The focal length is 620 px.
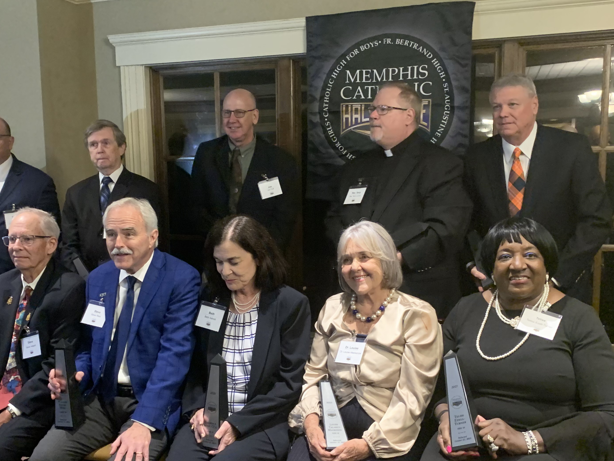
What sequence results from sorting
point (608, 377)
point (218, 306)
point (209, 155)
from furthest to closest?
1. point (209, 155)
2. point (218, 306)
3. point (608, 377)

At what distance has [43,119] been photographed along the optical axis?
141 inches

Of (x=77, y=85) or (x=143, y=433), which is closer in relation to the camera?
(x=143, y=433)

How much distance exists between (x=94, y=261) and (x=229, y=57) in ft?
4.66

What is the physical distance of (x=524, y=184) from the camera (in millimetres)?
2782

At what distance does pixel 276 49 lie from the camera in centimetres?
357

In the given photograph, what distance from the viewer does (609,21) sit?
124 inches

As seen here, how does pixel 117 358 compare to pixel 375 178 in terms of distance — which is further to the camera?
pixel 375 178

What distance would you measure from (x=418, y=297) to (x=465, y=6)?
1.54 metres

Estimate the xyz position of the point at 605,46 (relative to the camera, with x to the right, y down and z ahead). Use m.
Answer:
(1.45, -0.89, 3.22)

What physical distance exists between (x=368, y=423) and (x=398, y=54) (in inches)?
81.3

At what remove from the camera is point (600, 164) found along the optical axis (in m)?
3.26

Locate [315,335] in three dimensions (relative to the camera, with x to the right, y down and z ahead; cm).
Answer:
(3, 37, 221)

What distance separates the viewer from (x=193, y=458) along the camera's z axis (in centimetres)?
198

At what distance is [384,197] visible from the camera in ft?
8.95

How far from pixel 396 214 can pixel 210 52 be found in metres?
1.68

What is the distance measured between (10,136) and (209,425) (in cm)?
217

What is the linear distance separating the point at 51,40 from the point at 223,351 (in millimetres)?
2446

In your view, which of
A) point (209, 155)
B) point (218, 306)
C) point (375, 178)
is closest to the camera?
point (218, 306)

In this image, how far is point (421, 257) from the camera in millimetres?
2610

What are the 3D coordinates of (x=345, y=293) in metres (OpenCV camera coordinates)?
(0.13, 0.22, 2.21)

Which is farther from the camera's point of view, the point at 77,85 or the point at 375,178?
the point at 77,85

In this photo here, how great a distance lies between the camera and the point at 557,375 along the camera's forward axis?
188 centimetres
